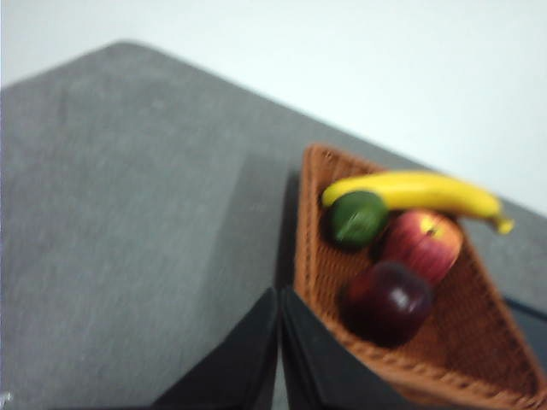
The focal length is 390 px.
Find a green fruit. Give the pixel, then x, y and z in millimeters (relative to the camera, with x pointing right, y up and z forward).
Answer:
(356, 219), at (74, -13, 375)

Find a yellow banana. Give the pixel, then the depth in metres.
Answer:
[409,193], 0.433 metres

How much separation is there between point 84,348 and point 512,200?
2.735ft

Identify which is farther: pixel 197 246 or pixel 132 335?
pixel 197 246

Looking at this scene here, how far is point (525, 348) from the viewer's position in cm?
29.6

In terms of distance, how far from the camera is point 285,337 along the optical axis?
0.107 metres

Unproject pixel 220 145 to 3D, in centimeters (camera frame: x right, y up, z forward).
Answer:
(-7.7, 7.8, 50.4)

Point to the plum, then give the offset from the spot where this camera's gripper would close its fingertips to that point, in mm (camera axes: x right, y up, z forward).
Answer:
(390,301), offset (80, -41, 162)

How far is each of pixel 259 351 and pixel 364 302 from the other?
0.733 ft

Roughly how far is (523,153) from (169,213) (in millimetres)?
697

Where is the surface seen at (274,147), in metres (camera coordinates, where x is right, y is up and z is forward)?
(-0.008, 0.085, 0.566)

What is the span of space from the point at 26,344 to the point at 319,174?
12.84 inches

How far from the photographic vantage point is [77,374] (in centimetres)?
22.0

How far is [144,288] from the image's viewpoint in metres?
0.282

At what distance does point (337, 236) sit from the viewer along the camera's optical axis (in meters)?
0.375

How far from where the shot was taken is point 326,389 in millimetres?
71

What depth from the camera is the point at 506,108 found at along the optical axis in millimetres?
702

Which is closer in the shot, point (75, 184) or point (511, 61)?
point (75, 184)

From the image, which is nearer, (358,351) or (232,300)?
(358,351)

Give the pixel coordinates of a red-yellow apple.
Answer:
[422, 244]

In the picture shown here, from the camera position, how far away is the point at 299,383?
0.290 feet
